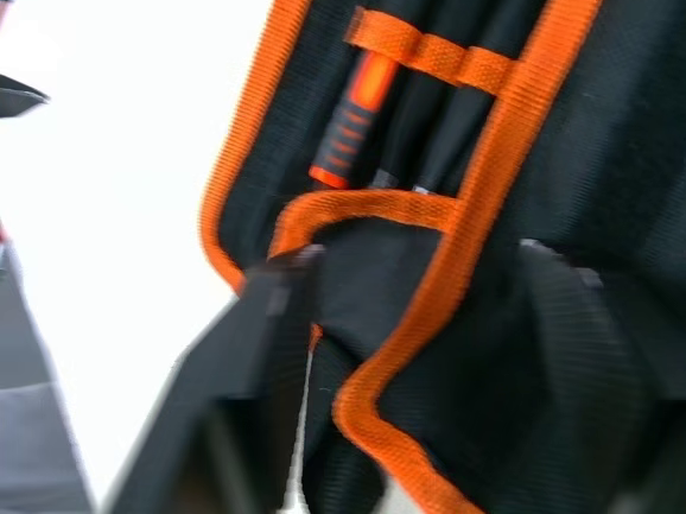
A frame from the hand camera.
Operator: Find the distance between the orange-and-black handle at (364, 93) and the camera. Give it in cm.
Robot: 12.2 centimeters
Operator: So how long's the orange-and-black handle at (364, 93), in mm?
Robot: 38 millimeters
